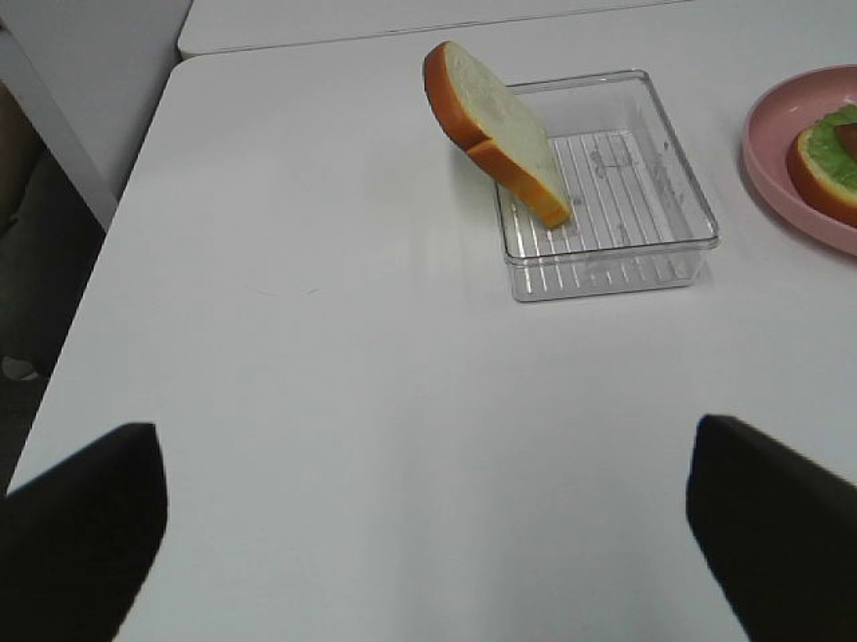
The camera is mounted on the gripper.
How much left-right adjustment before the fingers are lined up with the bread slice at pixel (480,114) in m?
Answer: right by 0.040
How far does the hand need to go straight ahead to be even with the bread slice at pixel (480,114) in m? Just the number.
Answer: 0.343
